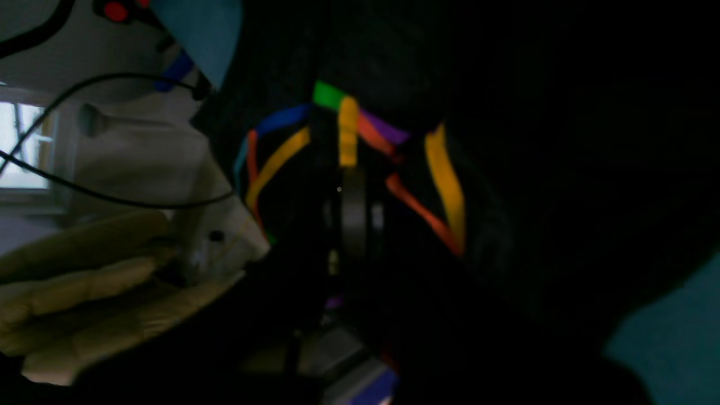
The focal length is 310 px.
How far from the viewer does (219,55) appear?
0.853ft

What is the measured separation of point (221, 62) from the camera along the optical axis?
0.257m

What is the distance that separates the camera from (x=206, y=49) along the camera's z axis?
0.273 meters

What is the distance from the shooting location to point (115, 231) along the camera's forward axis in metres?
1.200

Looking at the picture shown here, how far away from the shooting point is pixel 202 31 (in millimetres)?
277

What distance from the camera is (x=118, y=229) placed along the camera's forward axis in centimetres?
120.8

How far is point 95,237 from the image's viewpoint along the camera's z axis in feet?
3.825

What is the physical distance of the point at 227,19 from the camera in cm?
25.1

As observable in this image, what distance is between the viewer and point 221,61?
0.844ft
